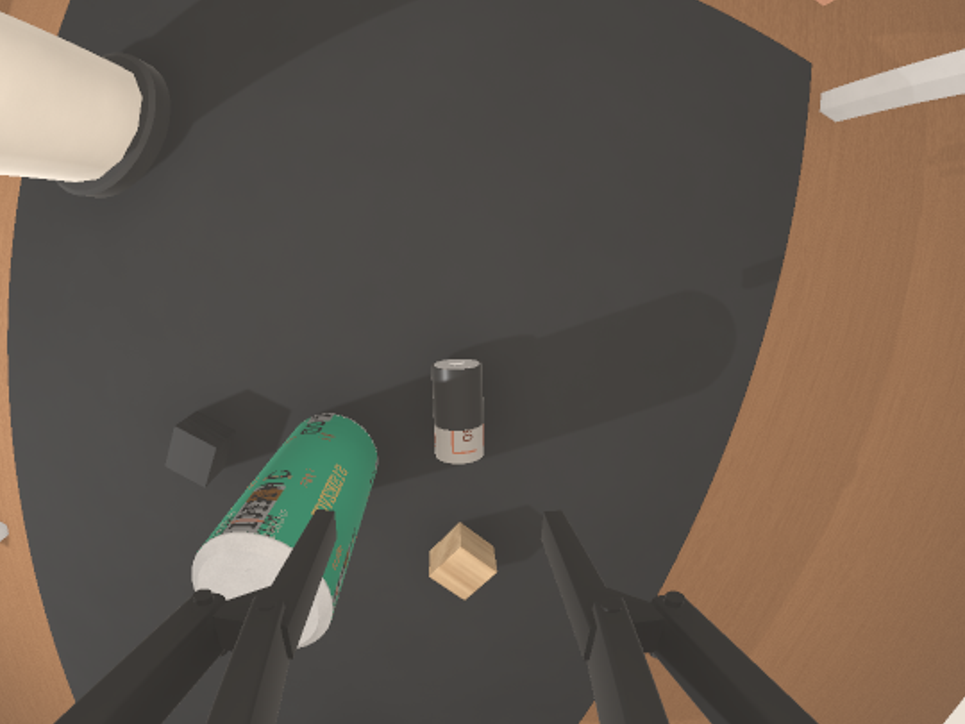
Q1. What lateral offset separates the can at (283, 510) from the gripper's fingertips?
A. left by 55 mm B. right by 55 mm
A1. A

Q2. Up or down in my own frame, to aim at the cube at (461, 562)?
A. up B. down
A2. B

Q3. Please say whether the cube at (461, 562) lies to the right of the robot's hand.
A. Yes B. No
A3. A

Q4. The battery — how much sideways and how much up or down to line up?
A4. right by 9 mm, up by 6 mm

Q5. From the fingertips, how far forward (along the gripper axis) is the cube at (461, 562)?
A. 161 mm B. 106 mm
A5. B

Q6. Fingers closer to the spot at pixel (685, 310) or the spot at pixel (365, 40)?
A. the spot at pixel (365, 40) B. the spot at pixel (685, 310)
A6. B

